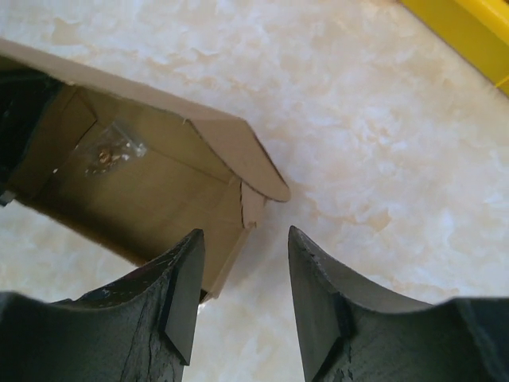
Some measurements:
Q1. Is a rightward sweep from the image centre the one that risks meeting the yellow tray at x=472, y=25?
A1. Yes.

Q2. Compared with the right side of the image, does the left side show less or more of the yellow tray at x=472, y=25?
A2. Less.

